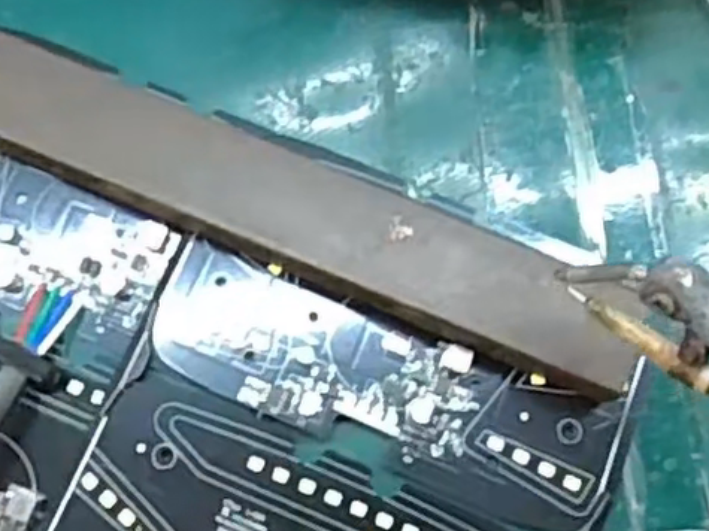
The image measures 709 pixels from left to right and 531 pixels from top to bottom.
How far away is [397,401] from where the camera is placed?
247 millimetres

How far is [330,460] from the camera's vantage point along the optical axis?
9.62 inches

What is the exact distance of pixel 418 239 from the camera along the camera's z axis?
9.52 inches

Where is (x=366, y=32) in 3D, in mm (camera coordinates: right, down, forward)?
(4, -72, 271)

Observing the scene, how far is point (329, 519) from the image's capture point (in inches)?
9.50

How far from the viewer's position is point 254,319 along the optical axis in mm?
251

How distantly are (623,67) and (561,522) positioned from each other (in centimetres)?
13.6

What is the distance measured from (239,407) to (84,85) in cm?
10.3

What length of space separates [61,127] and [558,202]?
5.70 inches

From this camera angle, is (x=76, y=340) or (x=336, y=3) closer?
(x=76, y=340)

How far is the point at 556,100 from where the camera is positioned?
0.271m

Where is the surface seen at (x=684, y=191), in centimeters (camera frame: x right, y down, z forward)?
(9.8, -2.2, 26.6)

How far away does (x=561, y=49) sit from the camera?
27.4 cm

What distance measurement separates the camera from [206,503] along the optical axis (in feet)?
0.789

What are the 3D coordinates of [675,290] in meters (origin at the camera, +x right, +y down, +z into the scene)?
(0.066, 0.005, 0.186)

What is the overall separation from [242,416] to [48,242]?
0.249 feet

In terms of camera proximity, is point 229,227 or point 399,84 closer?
point 229,227

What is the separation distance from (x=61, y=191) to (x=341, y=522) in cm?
12.4

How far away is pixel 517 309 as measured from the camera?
0.240m

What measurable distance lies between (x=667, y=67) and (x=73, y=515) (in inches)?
8.52
